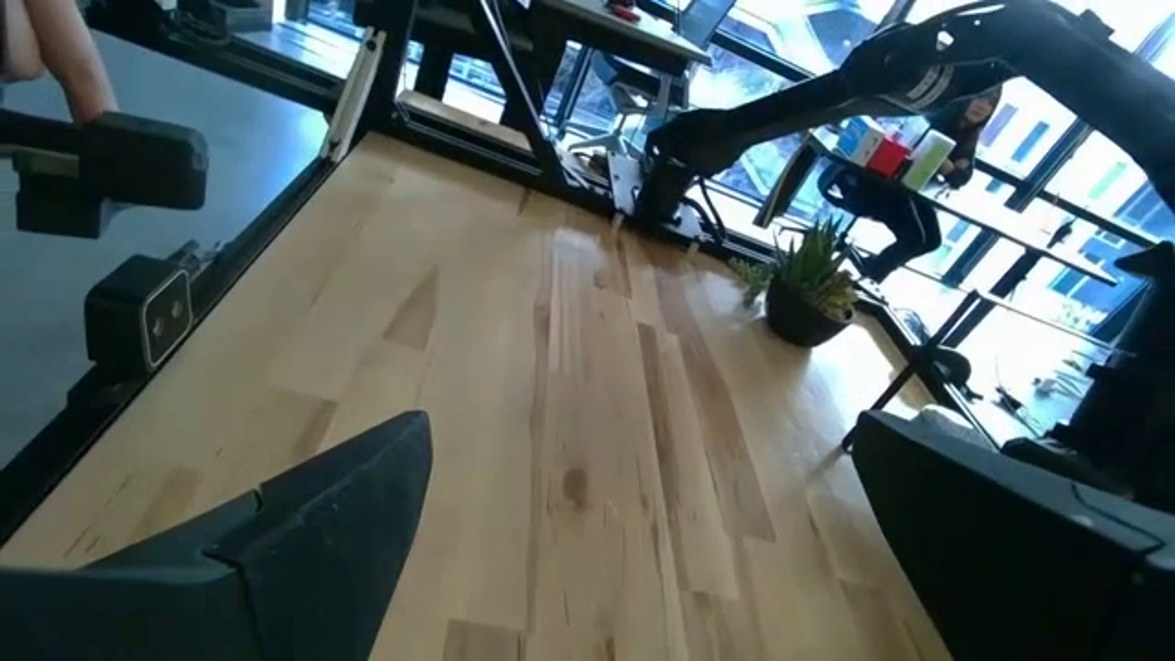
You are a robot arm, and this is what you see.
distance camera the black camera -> 11.6 inches
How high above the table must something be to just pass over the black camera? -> 2.2 inches
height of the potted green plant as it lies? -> 4.6 inches
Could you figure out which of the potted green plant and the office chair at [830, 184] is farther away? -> the office chair
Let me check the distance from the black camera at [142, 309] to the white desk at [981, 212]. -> 123.4 inches
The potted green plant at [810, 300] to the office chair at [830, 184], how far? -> 127.7 inches
